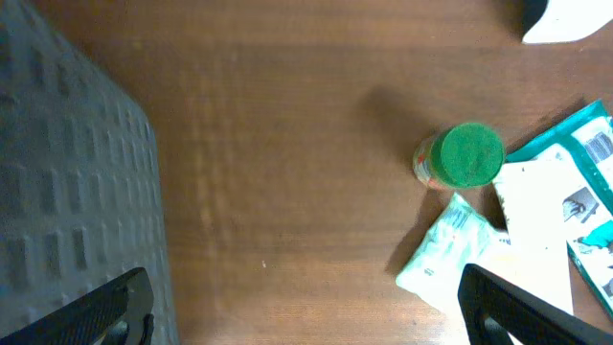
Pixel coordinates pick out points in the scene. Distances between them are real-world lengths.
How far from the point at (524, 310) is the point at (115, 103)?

Estimated: 32.6cm.

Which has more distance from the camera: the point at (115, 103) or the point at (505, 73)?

The point at (505, 73) is further.

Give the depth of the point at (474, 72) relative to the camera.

It's about 41.1cm away.

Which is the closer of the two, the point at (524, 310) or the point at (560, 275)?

Should be the point at (524, 310).

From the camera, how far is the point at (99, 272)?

21.9cm, roughly.

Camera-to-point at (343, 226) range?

About 39.0cm from the camera.

